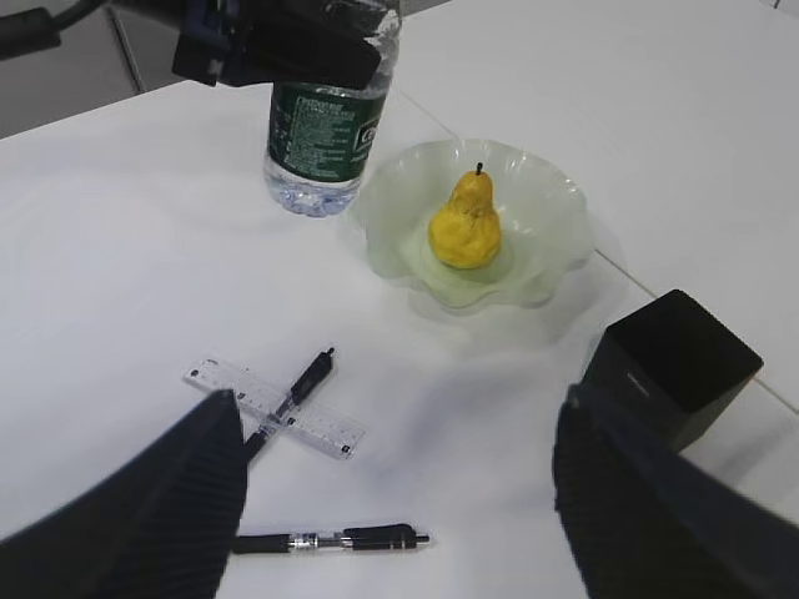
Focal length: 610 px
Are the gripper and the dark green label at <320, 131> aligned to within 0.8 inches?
no
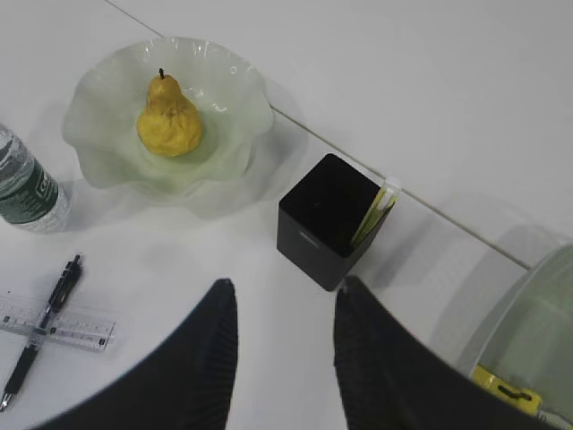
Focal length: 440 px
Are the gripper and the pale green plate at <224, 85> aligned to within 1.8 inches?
no
